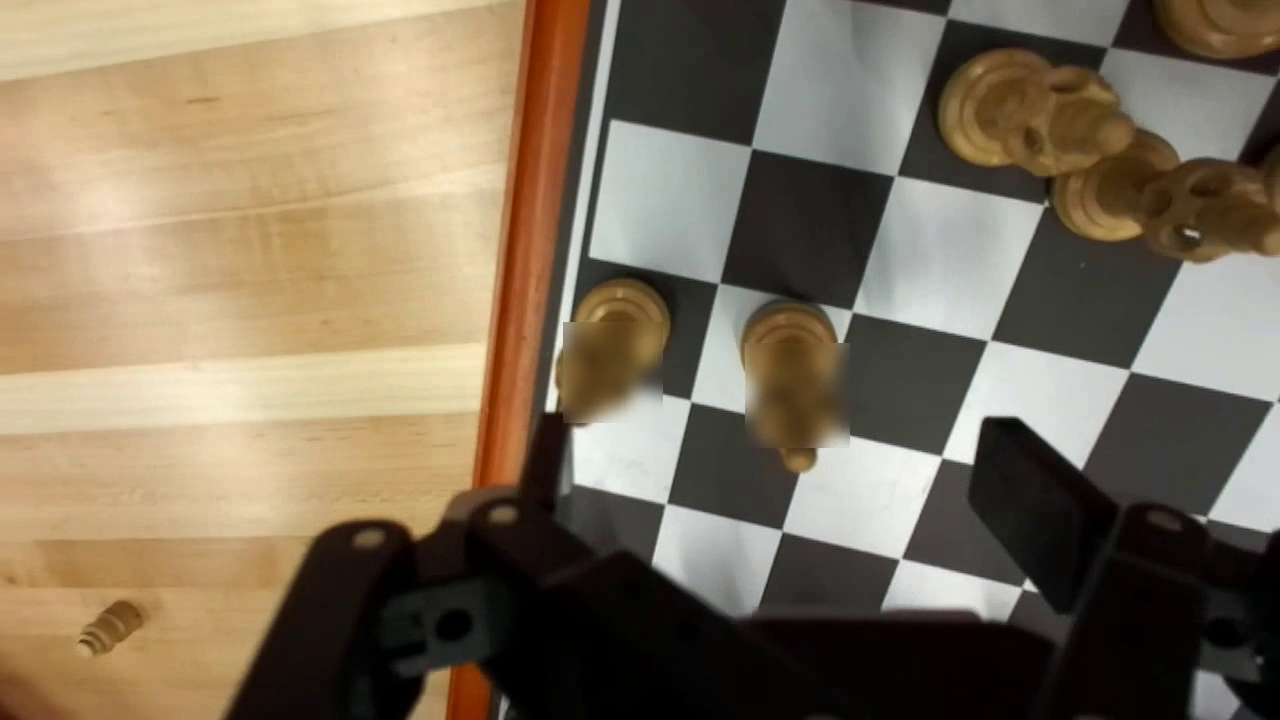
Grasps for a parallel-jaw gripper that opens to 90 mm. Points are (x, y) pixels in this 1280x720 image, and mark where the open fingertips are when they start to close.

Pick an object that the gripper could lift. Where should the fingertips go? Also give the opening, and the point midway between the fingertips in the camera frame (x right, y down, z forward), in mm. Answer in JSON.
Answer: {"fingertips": [[713, 377], [871, 361]], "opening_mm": 43, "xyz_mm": [42, 2, 205]}

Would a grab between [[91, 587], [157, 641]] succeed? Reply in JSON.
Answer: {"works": true}

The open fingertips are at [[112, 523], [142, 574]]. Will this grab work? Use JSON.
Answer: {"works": false, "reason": "misses"}

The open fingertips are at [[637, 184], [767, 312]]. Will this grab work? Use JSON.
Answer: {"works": false, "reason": "misses"}

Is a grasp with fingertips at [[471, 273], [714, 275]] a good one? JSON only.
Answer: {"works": false, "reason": "slips"}

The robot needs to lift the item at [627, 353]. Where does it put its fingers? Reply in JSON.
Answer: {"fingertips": [[542, 297], [684, 370]]}

